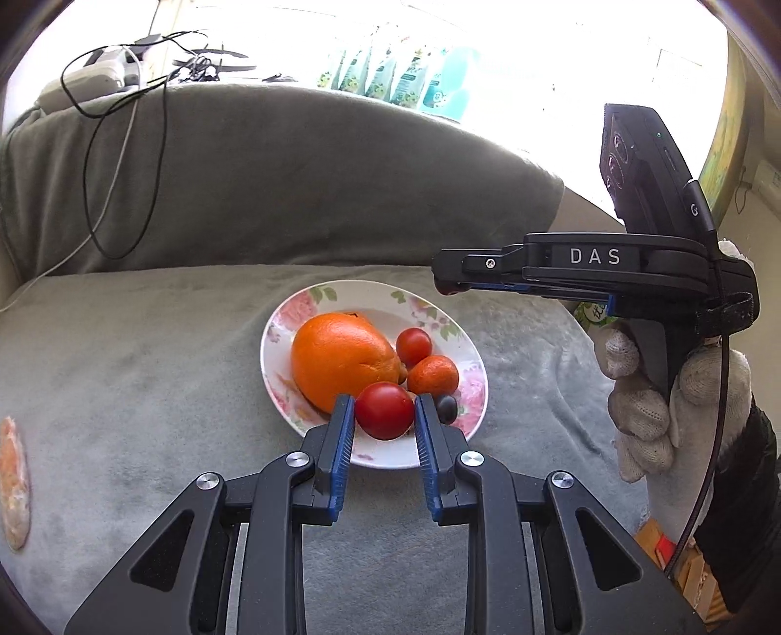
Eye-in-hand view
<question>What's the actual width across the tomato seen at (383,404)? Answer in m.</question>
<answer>about 0.024 meters</answer>
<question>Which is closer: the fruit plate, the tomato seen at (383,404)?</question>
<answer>the tomato</answer>
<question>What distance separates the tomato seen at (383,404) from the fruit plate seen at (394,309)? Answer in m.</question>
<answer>about 0.175 meters</answer>
